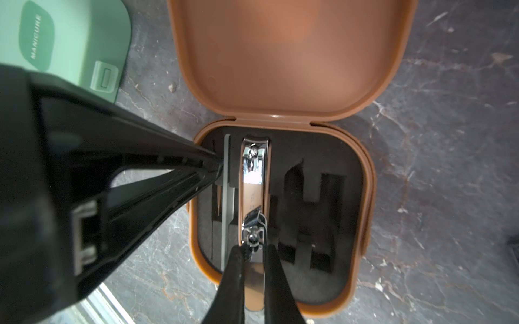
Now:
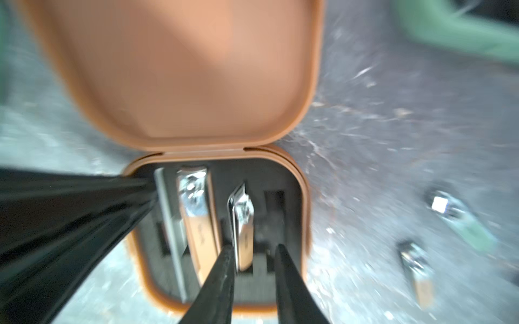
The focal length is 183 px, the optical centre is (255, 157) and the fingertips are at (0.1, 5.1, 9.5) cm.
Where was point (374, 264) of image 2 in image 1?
[471, 266]
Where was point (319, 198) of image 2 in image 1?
[386, 168]
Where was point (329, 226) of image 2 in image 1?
[401, 205]
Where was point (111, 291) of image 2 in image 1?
[170, 254]
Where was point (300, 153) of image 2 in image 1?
[363, 115]
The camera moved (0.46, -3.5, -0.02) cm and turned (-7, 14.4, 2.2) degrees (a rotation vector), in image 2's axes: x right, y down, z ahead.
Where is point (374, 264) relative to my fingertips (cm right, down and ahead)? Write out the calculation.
In image 1: (471, 266)
Lens distortion: small
Corrected for the turn = (471, 266) rotated by (7, -14.4, -2.2) degrees = (380, 214)
Shift in y = 214 - 264 = -50 px
Pixels from centre = 214 - 157 = 57 px
Depth = (focal length * move down - pixels from centre * move ahead) / shift = (183 * (-3.5) - 57 * (-0.02)) / (-50) = (-640.5 - (-1.14)) / (-50) = -639.36 / (-50) = 12.8 cm
Right of the camera ≈ 8.4 cm
Down from the camera ≈ 7.0 cm
Offset = (right, down, depth) - fingertips = (8.4, 7.0, 12.8) - (0.1, 5.1, 9.5) = (8.3, 1.9, 3.3) cm
Between the fingers? no
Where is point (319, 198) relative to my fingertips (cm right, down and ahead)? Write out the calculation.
In image 1: (386, 168)
Lens distortion: small
Corrected for the turn = (386, 168) rotated by (7, -14.4, -2.2) degrees = (326, 142)
Shift in y = 142 - 198 = -56 px
Pixels from centre = 142 - 157 = -15 px
Depth = (focal length * move down - pixels from centre * move ahead) / shift = (183 * (-3.5) - (-15) * (-0.02)) / (-56) = (-640.5 - 0.3) / (-56) = -640.8 / (-56) = 11.4 cm
Right of the camera ≈ 4.0 cm
Down from the camera ≈ 2.4 cm
Offset = (right, down, depth) - fingertips = (4.0, 2.4, 11.4) - (0.1, 5.1, 9.5) = (3.9, -2.7, 1.9) cm
Between the fingers? no
